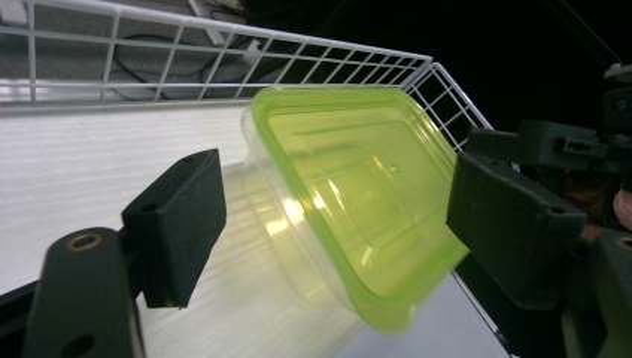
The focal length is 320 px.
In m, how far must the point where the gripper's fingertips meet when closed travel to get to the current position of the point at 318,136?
0.07

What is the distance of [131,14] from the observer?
0.419 feet

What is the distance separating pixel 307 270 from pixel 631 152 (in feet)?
0.68

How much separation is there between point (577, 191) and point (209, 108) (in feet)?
0.89

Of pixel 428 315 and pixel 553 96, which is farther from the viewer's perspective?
pixel 553 96

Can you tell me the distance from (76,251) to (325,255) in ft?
0.25

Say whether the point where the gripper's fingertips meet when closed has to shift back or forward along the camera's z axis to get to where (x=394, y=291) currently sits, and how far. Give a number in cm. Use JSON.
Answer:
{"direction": "forward", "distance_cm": 2.6}

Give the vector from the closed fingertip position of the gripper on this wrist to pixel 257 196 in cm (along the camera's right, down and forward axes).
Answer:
(-3.6, 1.4, 6.5)

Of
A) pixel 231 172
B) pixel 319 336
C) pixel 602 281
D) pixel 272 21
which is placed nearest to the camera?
pixel 602 281

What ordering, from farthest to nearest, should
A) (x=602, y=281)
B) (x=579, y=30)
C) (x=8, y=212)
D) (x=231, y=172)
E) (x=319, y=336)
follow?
(x=579, y=30), (x=231, y=172), (x=319, y=336), (x=8, y=212), (x=602, y=281)

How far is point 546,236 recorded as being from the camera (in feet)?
0.24

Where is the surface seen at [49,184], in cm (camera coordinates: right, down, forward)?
(-10.5, 0.2, 12.6)

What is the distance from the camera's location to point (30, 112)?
136mm

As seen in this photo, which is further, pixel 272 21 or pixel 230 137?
pixel 272 21

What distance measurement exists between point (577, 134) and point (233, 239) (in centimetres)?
20.9

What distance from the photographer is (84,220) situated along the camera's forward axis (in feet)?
0.41

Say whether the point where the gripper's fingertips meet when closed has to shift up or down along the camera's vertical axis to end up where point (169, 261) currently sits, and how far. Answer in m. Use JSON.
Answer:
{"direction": "down", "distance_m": 0.023}

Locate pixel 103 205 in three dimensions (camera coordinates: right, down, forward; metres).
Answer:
(-0.088, 0.011, 0.133)

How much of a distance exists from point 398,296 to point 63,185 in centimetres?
14.2

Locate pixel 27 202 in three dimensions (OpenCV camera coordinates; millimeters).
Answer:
(-107, 8, 119)

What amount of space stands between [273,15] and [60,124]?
1.67 m

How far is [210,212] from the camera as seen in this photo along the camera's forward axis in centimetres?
9.3

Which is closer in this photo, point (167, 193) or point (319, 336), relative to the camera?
point (167, 193)

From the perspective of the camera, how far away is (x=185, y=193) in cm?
7.8

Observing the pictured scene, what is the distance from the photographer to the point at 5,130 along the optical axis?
127 millimetres

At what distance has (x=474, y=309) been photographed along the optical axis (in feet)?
1.84

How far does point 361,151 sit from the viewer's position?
0.19 meters
